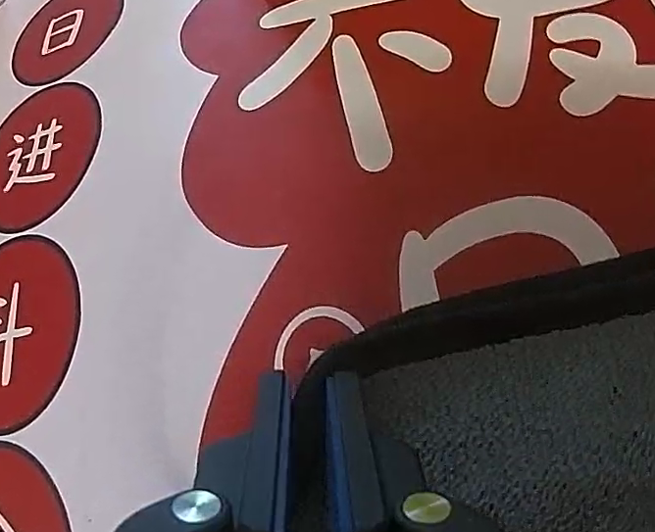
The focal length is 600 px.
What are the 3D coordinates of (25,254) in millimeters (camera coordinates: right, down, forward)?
(-97, -3, 177)

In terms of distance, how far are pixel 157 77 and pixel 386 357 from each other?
131 mm

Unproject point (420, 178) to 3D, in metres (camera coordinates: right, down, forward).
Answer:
(0.025, -0.023, 0.160)

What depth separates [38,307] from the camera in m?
0.167

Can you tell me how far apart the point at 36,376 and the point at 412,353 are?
10.6 centimetres

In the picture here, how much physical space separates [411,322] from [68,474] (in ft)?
0.319

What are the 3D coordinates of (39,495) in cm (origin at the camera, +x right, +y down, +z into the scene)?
(-7.7, 6.3, 14.2)

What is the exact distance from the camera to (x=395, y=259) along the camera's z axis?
15.1cm

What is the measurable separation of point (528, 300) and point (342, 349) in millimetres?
43

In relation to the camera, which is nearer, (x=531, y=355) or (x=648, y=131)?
(x=531, y=355)

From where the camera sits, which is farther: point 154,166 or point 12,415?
point 154,166

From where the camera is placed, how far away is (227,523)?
0.075 metres

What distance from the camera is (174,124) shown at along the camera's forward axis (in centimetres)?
18.7

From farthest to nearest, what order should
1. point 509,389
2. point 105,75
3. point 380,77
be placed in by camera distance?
1. point 105,75
2. point 380,77
3. point 509,389

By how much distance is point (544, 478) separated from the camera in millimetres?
110

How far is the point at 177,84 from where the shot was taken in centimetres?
19.5

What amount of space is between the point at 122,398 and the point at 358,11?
144 millimetres

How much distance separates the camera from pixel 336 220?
0.159 metres

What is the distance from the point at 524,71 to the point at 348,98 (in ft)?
0.178

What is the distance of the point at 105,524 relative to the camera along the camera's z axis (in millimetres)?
136

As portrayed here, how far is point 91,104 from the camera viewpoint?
0.200m

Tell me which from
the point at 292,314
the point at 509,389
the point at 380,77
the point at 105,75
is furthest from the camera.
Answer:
the point at 105,75

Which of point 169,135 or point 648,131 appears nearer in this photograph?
point 648,131
